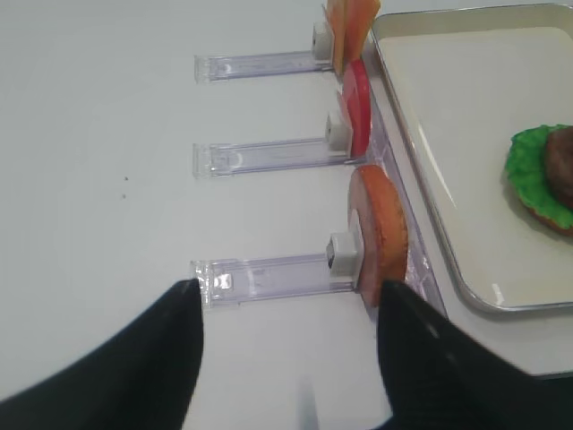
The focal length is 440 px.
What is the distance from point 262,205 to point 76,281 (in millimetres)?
158

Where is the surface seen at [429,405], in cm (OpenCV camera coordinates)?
(2.7, 3.9, 8.3)

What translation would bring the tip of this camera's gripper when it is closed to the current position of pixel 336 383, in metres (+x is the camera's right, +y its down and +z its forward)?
(0.031, 0.098, 0.174)

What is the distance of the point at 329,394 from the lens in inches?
11.46

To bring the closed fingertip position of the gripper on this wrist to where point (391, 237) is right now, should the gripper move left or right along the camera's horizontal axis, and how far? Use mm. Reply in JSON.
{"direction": "right", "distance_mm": 59}

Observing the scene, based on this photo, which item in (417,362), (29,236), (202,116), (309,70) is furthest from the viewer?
(309,70)

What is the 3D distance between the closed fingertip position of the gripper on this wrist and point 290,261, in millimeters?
229

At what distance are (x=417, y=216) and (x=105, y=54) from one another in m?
0.393

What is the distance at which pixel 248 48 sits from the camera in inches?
20.20

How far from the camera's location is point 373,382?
29.5 centimetres

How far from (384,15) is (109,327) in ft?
1.425

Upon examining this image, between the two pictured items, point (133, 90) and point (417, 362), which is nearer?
point (417, 362)

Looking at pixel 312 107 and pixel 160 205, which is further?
pixel 312 107

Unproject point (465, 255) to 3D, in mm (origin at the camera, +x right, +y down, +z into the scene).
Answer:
(142, 49, 353)

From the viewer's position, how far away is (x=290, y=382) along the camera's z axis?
0.296 metres

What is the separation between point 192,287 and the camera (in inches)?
4.39

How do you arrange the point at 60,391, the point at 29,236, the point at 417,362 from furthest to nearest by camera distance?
the point at 29,236, the point at 417,362, the point at 60,391

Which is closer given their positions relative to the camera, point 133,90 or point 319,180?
point 319,180

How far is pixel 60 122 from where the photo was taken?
0.445 meters

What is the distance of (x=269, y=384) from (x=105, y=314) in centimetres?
13.1

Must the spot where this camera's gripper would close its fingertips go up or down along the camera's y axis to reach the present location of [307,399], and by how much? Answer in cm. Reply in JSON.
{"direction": "down", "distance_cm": 10.6}

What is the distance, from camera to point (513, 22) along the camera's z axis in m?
0.526

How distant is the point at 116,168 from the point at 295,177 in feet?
0.545

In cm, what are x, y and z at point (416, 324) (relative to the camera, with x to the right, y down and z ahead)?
(2.7, 2.7, 9.1)

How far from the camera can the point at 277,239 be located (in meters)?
0.361

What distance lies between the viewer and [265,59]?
19.70 inches
